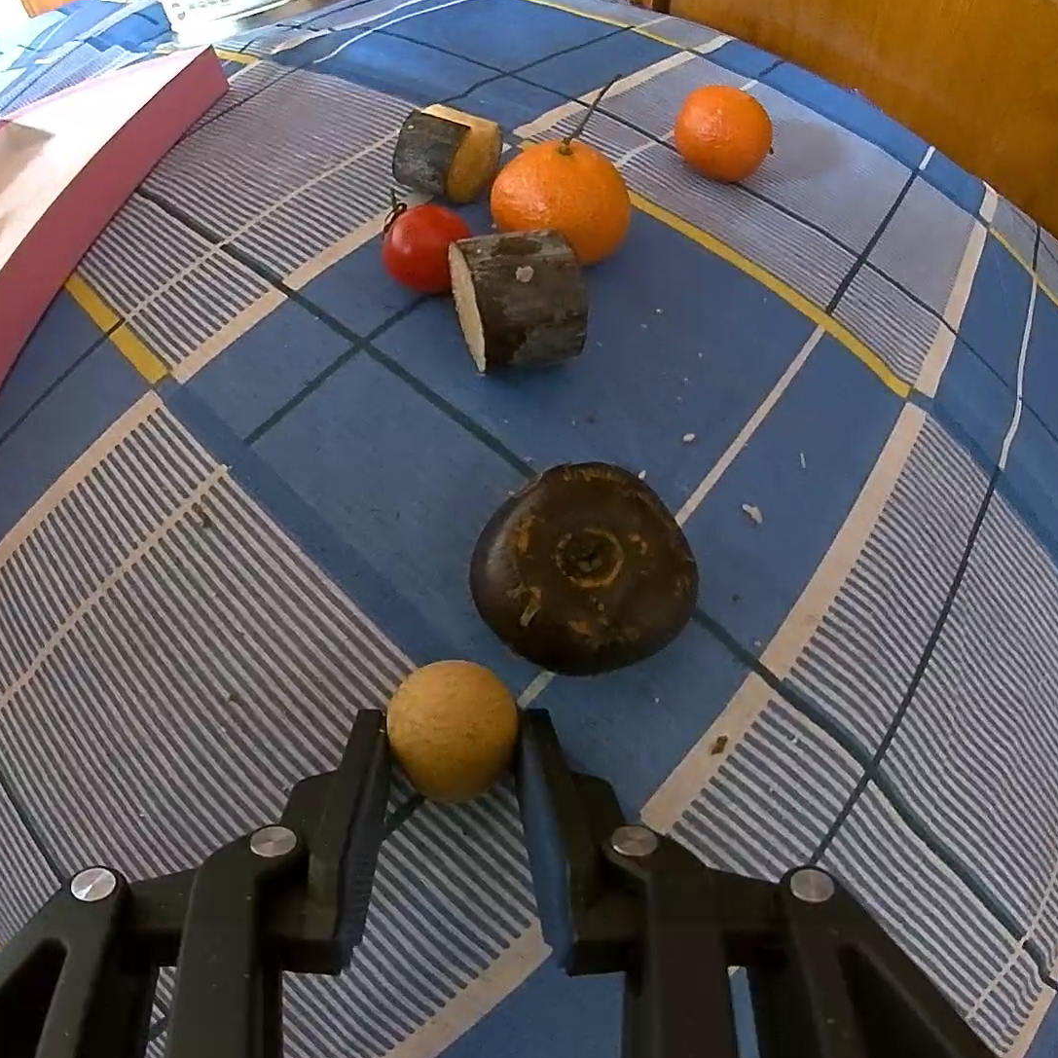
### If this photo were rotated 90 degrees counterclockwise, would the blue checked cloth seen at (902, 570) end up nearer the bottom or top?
Top

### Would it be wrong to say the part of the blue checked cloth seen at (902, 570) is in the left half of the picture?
Yes

